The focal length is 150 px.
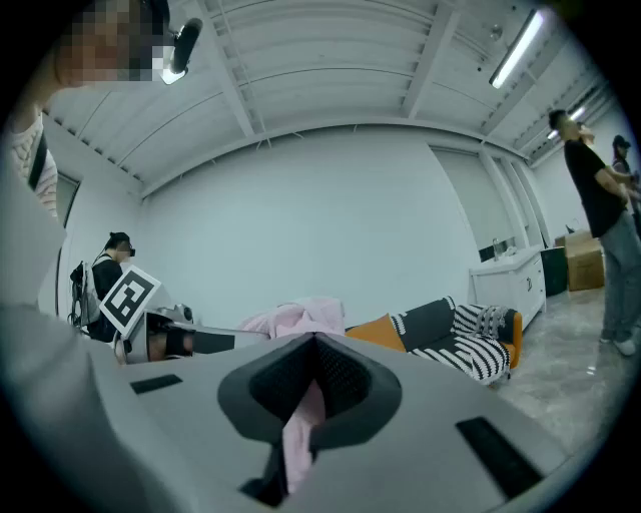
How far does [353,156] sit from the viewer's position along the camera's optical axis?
1411mm

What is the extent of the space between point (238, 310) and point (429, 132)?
3.179 metres

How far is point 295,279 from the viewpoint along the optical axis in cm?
117.9

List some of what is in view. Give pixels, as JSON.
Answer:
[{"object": "cloth", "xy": [299, 432]}]

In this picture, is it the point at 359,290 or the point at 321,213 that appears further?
the point at 321,213

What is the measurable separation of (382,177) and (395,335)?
1.412m

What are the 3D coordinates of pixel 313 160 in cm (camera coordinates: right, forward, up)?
(-5.9, 141.5, 100.5)

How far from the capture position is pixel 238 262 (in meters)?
1.225

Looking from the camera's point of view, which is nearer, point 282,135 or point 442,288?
point 442,288

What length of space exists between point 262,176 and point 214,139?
34.37 inches

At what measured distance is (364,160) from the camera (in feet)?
4.580

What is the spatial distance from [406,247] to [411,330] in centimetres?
67.5

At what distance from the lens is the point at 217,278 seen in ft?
3.946

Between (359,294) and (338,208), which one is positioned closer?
(359,294)

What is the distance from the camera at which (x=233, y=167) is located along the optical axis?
1.458 metres

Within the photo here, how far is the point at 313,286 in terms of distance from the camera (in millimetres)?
1165

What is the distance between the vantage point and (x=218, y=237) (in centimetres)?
128.5

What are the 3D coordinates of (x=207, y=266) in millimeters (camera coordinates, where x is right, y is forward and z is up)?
(-1051, 1232, -81)
